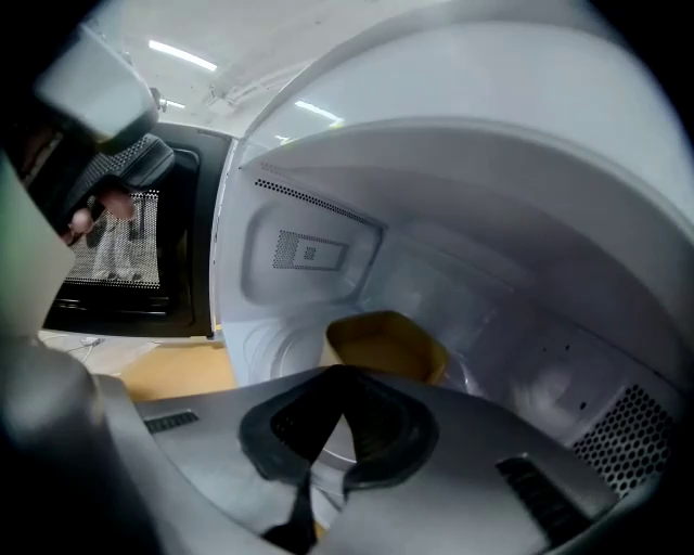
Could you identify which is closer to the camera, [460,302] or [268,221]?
[268,221]

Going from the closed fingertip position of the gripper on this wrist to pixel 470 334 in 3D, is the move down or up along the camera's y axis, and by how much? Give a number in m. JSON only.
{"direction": "down", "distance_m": 0.029}

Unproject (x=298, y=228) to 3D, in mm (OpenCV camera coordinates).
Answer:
(-65, -73, 209)

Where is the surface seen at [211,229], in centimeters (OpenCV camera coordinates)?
(-13.4, -5.3, 13.1)

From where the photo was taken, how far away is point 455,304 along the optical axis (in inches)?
9.33

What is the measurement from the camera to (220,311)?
0.17 metres

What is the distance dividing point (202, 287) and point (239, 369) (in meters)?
0.10

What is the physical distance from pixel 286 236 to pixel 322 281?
111 mm

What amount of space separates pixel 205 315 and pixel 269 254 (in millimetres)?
115

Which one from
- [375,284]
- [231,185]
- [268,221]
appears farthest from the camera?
[375,284]

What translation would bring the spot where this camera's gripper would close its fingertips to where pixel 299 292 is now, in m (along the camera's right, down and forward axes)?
(-0.071, -0.037, 0.159)

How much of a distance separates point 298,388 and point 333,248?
0.23m

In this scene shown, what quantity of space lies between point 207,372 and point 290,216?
0.721 feet

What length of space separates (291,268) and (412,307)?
0.22 m

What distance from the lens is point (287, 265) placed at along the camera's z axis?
234 millimetres

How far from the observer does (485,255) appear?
19.1 cm

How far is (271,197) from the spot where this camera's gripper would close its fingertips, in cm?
15.9

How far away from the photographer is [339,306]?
313 mm

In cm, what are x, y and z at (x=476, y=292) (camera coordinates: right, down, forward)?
(20.0, 1.5, 21.4)

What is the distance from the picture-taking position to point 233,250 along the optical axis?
0.490 ft

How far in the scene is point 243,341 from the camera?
0.17 metres

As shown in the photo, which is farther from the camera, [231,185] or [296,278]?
[296,278]

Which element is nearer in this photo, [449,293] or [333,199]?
[333,199]

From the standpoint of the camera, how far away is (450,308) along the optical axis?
0.794 ft

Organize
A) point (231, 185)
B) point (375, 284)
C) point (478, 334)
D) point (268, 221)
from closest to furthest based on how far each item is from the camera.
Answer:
point (231, 185) → point (268, 221) → point (478, 334) → point (375, 284)

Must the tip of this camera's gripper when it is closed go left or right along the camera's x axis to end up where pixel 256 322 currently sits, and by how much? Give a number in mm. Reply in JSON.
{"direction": "left", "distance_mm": 114}

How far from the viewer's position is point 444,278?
0.25 m
